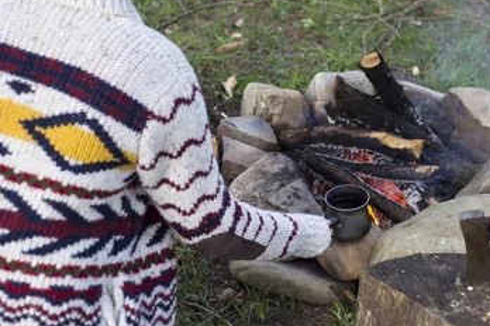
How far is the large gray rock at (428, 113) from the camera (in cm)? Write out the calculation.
Opposite edges: (408, 80), (448, 142)
True size ≈ 34.3 cm
Size in pixels = sqrt((448 - 408)^2 + (142 - 80)^2) = 74 px
Focal length ≈ 830 px
Distance = focal length * true size / size in pixels = 830 * 34.3 / 74 = 384.7 cm
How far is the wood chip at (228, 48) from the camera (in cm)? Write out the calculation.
Opposite edges: (216, 51), (245, 43)
True size ≈ 17.3 cm
Size in pixels = sqrt((245 - 216)^2 + (51 - 43)^2) = 30 px
Distance = focal length * true size / size in pixels = 830 * 17.3 / 30 = 478.6 cm
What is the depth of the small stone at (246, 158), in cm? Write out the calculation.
Opposite edges: (221, 152), (267, 152)
True size ≈ 20.3 cm
Size in pixels = 267 - 221 = 46 px
Distance = focal length * true size / size in pixels = 830 * 20.3 / 46 = 366.3 cm
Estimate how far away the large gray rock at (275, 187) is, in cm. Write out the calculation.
Opposite edges: (228, 187), (313, 196)
True size ≈ 35.0 cm
Size in pixels = sqrt((313 - 228)^2 + (196 - 187)^2) = 85 px
Distance = focal length * true size / size in pixels = 830 * 35.0 / 85 = 341.8 cm
